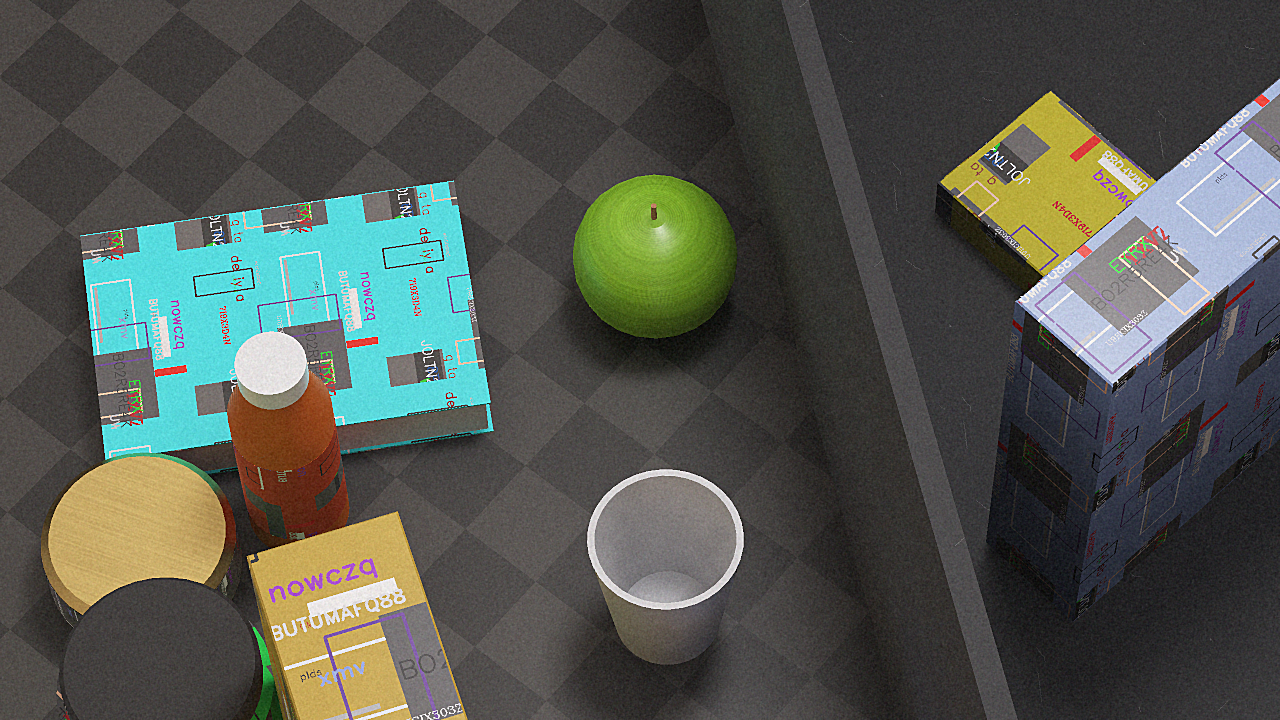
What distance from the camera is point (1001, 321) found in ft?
6.240

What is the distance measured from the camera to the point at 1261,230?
1674 mm

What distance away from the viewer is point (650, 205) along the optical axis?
1.859m

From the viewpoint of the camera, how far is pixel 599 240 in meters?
1.860

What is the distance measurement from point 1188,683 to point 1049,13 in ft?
1.148

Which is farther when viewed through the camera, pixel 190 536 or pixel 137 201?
pixel 137 201

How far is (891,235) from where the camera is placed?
1.925 metres

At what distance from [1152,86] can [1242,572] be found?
10.00 inches

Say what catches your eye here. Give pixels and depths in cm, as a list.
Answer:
- cup (666, 561): 183.6 cm
- bottle (285, 443): 176.8 cm

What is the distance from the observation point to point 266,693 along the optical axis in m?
1.691

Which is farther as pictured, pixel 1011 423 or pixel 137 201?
pixel 137 201

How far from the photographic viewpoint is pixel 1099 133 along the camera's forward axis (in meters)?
1.918

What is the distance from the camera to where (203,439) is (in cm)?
185.2

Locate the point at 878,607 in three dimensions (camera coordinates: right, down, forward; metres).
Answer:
(0.102, 0.106, 1.804)

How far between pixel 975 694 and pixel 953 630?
0.106 ft

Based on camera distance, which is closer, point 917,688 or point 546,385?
point 917,688

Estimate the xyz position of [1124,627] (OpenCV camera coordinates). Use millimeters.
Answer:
(211, 116, 1827)

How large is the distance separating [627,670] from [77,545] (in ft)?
0.802
